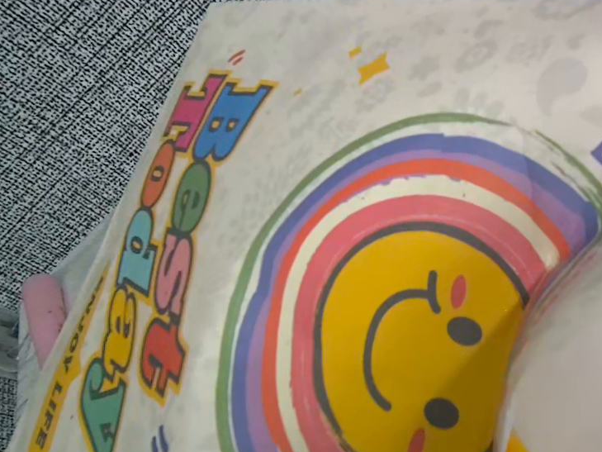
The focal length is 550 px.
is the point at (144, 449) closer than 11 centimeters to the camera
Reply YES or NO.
NO

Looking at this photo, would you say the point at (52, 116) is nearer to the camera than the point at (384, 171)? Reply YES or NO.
NO

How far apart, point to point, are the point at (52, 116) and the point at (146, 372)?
Around 44.1 centimeters

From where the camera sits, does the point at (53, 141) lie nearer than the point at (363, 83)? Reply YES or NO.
NO

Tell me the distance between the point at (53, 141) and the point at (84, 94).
Around 4.9 centimeters

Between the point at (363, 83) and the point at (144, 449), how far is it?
Around 10.5 centimeters

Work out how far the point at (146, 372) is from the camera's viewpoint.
Around 17.2 centimeters

